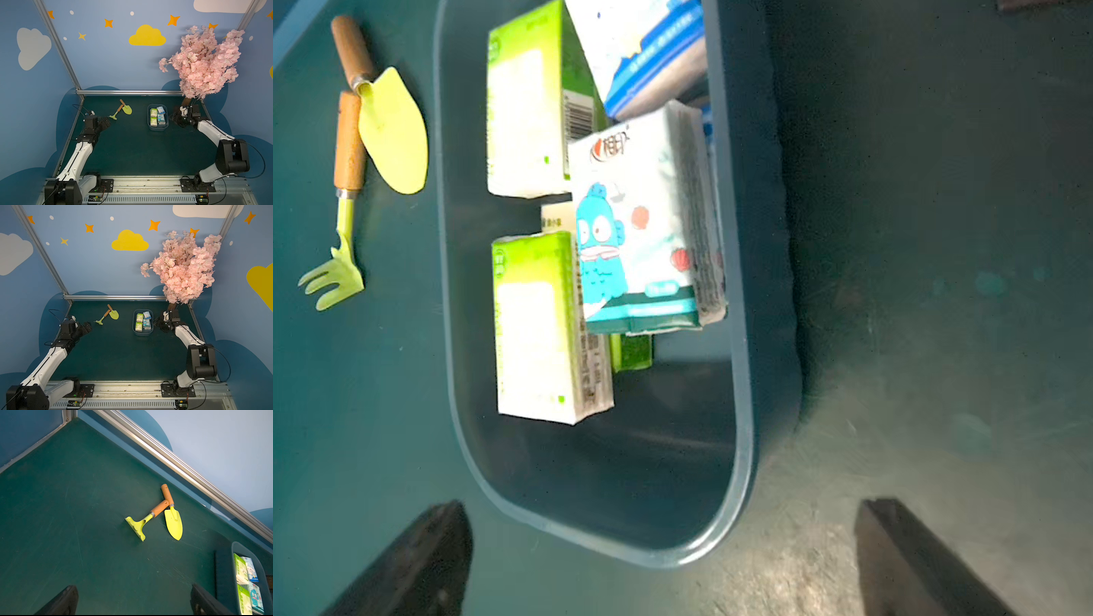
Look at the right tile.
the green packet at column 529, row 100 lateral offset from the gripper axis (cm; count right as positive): -5.7
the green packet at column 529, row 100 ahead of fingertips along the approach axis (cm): 17.5
